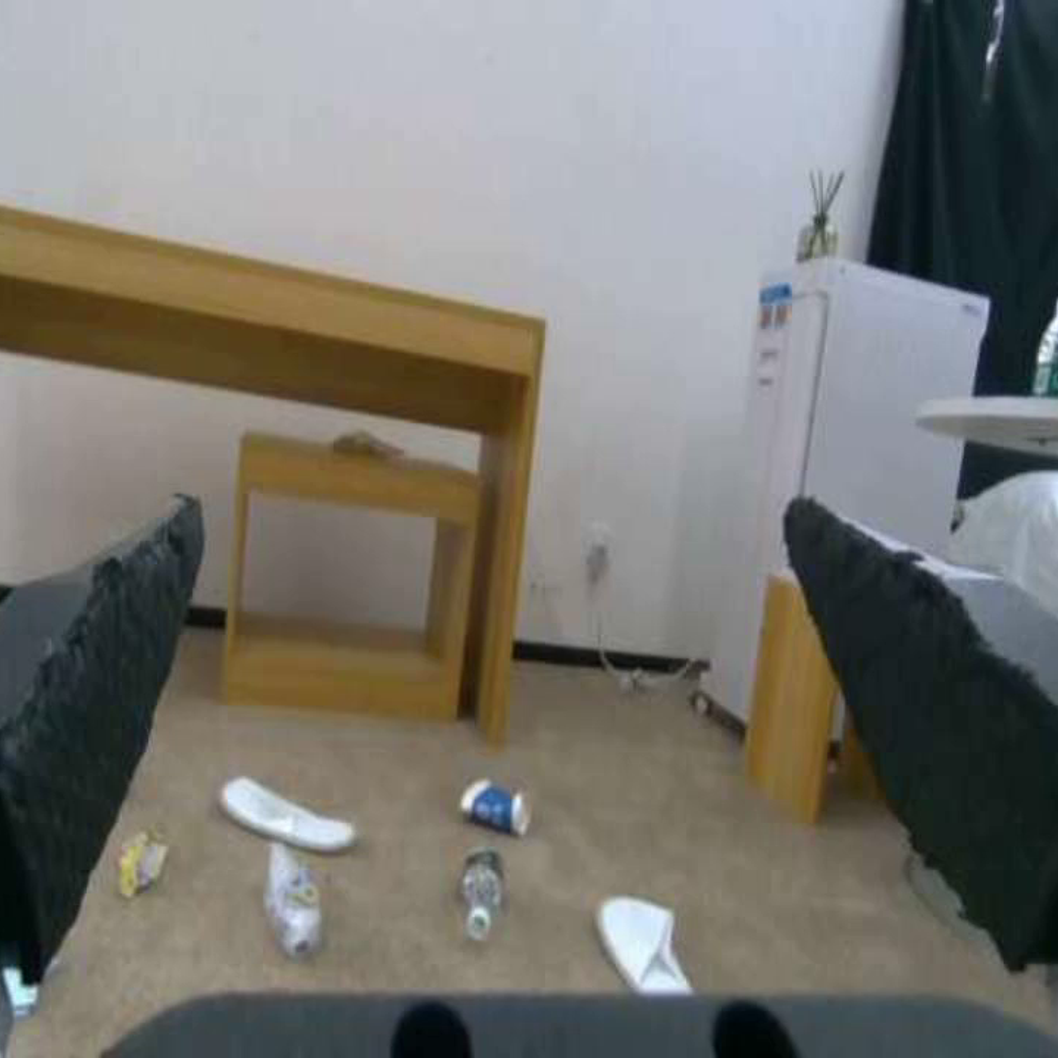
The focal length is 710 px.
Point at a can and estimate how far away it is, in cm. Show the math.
Pixel: (491, 805)
Edge pixels: (463, 795), (529, 817)
Size in the image = √((529 − 463)² + (817 − 795)²) = 70 px
Actual size ≈ 12.6 cm
Distance = focal length × actual size / size in the image = 710 × 12.6 / 70 = 127.8 cm
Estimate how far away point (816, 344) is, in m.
1.808
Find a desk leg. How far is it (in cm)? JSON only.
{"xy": [506, 460], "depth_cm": 174.4}
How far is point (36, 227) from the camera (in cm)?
138.3
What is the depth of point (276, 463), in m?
1.623
